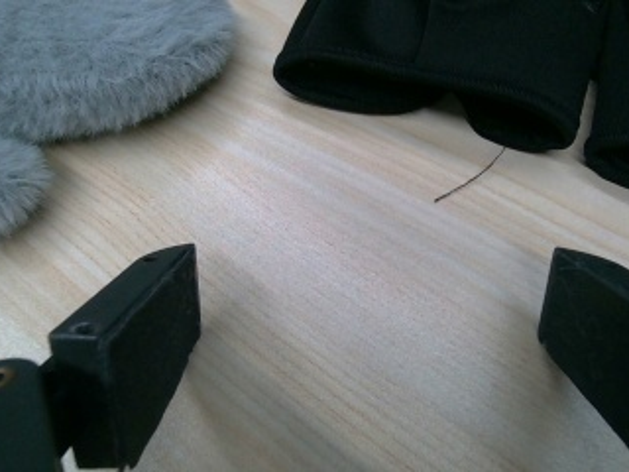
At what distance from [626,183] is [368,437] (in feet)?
0.328

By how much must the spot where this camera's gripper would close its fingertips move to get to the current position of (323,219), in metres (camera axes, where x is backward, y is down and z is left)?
(-0.005, -0.011, 0.010)

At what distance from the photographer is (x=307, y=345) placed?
100mm

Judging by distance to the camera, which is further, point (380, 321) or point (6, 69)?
point (6, 69)

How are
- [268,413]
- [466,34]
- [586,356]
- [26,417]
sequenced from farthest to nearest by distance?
1. [466,34]
2. [268,413]
3. [586,356]
4. [26,417]

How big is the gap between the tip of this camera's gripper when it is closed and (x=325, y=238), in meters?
0.011

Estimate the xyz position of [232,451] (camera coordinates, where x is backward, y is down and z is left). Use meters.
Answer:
(-0.090, 0.045, 0.017)

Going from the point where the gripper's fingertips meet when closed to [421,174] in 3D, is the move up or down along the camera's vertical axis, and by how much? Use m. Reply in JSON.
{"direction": "up", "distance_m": 0.024}

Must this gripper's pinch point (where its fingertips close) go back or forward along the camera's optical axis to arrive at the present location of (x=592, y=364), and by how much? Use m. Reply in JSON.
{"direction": "back", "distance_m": 0.040}

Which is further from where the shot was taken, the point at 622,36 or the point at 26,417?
the point at 622,36

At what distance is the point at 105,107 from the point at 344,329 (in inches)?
3.81

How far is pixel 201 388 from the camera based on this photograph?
0.096 m

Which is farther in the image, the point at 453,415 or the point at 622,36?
the point at 622,36

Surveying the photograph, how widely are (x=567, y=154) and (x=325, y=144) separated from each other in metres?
0.072

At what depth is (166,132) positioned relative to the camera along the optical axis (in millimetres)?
133

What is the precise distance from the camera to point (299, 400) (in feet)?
0.309

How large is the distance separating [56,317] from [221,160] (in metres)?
0.059

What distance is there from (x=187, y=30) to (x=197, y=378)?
0.353 feet

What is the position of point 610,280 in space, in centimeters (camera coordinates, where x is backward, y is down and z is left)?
(-6.9, 0.7, -4.9)

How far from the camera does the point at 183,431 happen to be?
0.092 metres

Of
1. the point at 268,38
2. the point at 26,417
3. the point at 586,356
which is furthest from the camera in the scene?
the point at 268,38

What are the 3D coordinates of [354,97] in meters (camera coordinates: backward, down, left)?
(-0.132, -0.043, -0.013)

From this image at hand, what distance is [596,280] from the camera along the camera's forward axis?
0.230 ft

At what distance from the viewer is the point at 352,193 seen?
0.120 meters

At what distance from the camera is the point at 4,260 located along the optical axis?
11.4cm

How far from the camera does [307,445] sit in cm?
9.0

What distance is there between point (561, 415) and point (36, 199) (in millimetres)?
140
